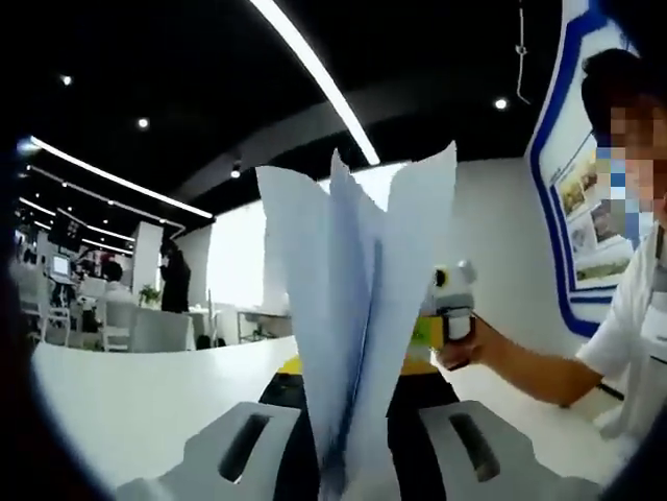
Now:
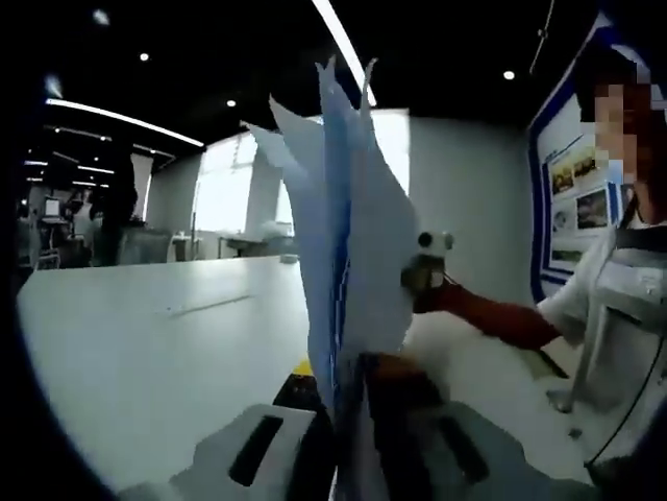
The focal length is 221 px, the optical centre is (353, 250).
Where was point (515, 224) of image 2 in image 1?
[535, 256]
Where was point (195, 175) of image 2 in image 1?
[206, 247]
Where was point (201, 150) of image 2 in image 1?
[210, 221]
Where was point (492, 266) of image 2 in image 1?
[520, 304]
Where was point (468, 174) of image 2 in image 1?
[481, 217]
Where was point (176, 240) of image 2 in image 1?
[193, 313]
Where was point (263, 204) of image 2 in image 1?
[278, 276]
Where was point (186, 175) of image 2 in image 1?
[197, 247]
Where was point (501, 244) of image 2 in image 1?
[525, 280]
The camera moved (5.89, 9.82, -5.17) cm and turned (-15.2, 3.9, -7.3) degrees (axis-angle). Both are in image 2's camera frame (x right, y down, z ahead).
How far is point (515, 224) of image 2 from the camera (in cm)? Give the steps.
Match in image 1: (535, 256)
Lens distortion: too large to triangulate
Depth by eye ~ 195.5 cm
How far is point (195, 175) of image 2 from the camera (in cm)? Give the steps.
Match in image 1: (206, 247)
Lens distortion: too large to triangulate
Depth by eye ~ 362.3 cm
